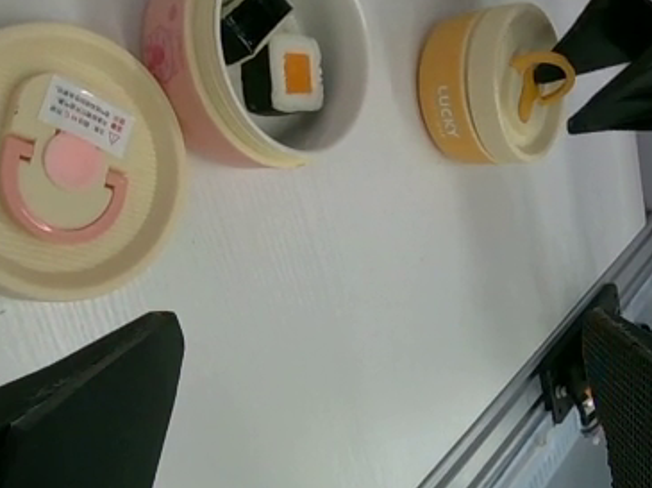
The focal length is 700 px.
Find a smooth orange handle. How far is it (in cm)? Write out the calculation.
Position in the image: (524, 63)
Endpoints: (524, 88), (573, 81)
Size in pixels = √((573 − 524)² + (88 − 81)²) = 49 px
True size ≈ 3.7 cm
Depth = focal length × true size ÷ size in pixels = 700 × 3.7 ÷ 49 = 52.9 cm
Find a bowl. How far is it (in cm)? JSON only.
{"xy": [181, 15], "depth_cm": 30.7}
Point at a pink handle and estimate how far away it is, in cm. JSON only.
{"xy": [15, 149], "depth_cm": 27.2}
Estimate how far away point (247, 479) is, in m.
0.389
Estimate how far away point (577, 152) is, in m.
0.746
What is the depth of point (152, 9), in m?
0.324
